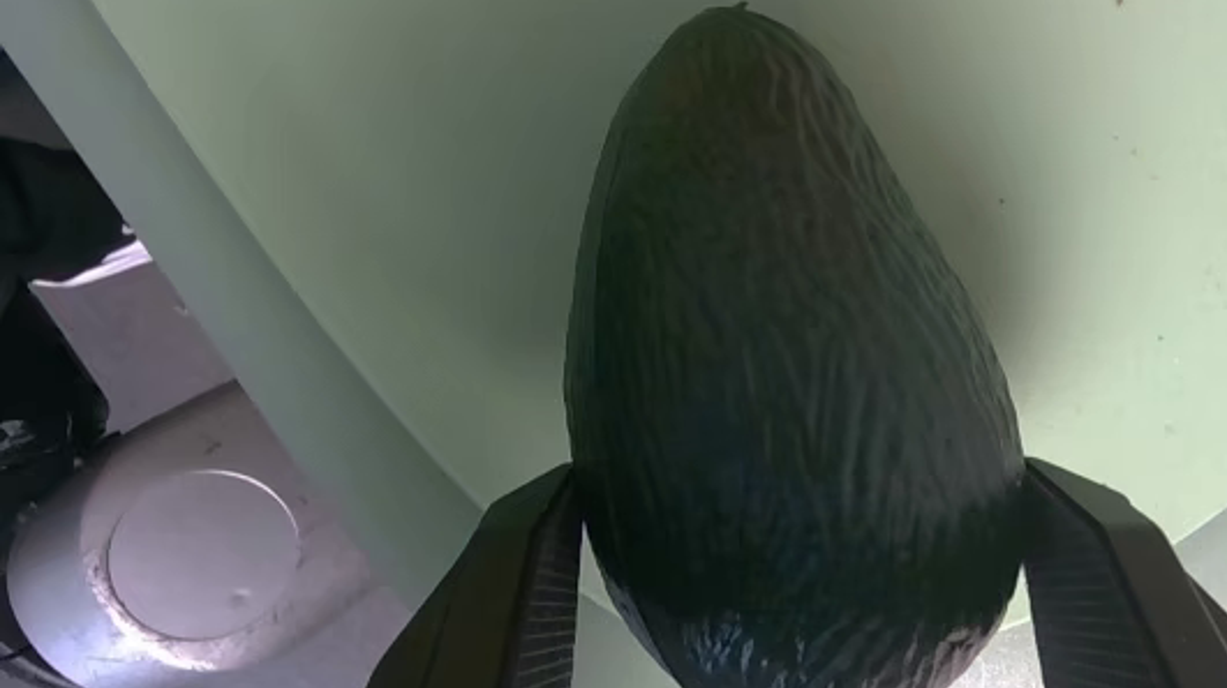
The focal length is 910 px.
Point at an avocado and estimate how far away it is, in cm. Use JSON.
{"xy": [793, 421], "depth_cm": 9.6}
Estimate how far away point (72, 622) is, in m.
0.29
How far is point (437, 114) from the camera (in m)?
0.15
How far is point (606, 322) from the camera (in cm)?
10.5
